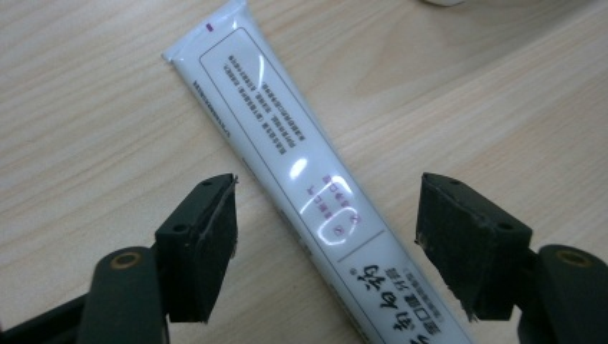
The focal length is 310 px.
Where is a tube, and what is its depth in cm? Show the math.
Pixel: (309, 178)
Edge pixels: (282, 218), (349, 173)
Apparent span = √((349 - 282)² + (218 - 173)²) = 81 px
Real span ≈ 3.0 cm
Depth = focal length · real span / apparent span = 310 · 3.0 / 81 = 11.5 cm
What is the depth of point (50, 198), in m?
0.130
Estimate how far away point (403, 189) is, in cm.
13.5
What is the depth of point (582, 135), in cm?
14.5
